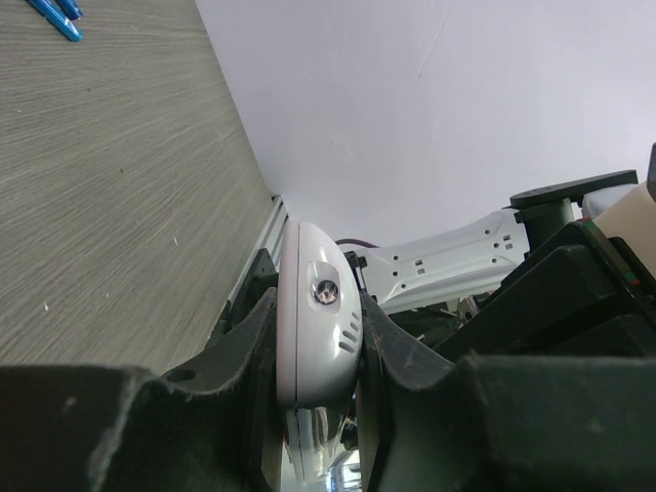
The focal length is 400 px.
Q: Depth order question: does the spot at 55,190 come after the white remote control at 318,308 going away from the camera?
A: Yes.
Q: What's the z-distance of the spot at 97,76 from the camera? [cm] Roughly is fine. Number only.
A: 33
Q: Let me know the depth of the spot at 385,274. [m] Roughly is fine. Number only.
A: 0.46
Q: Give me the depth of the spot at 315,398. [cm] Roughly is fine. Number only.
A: 9
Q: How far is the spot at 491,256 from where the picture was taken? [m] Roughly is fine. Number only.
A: 0.46
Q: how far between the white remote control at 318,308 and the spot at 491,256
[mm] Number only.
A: 407
